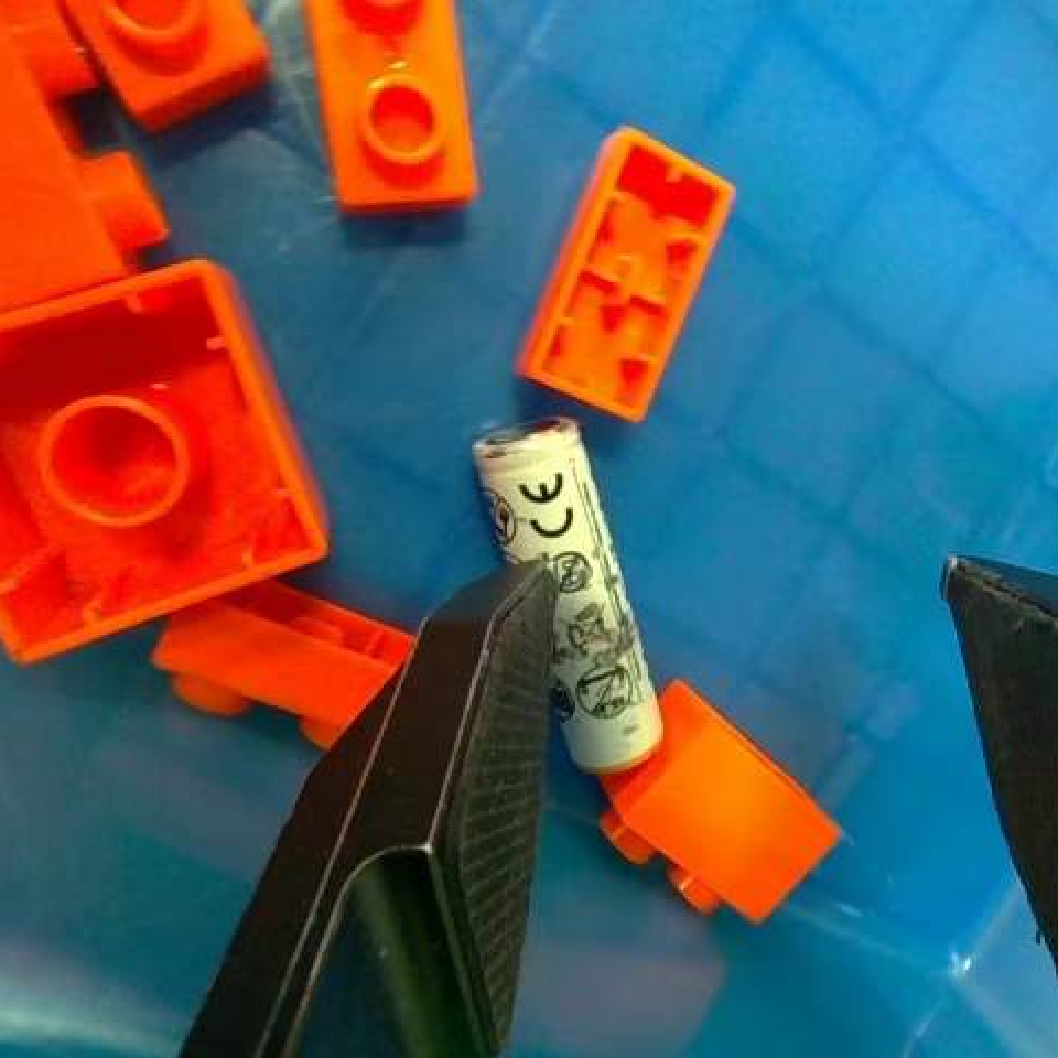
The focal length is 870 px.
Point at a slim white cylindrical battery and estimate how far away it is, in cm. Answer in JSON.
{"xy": [534, 472], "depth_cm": 11.4}
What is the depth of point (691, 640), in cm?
14.0
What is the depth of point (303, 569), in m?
0.116
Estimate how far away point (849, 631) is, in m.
0.151
